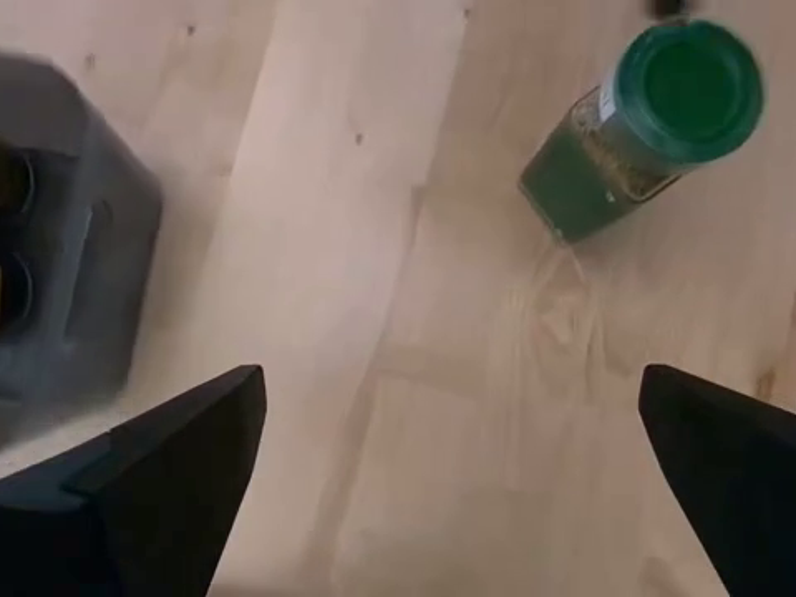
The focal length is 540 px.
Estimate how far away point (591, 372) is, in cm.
25.3
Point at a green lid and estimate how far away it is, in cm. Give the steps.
Pixel: (687, 80)
Edges: (638, 38), (742, 142)
Size in pixels = sqrt((742 - 638)**2 + (142 - 38)**2) = 147 px
Actual size ~ 4.3 cm
Depth = focal length * actual size / size in pixels = 540 * 4.3 / 147 = 15.8 cm
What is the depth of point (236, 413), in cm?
9.2
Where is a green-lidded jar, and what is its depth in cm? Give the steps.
Pixel: (672, 110)
Edges: (599, 86), (684, 172)
Size in pixels = sqrt((684 - 599)**2 + (172 - 86)**2) = 121 px
Actual size ~ 3.7 cm
Depth = focal length * actual size / size in pixels = 540 * 3.7 / 121 = 16.5 cm
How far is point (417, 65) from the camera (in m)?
0.27
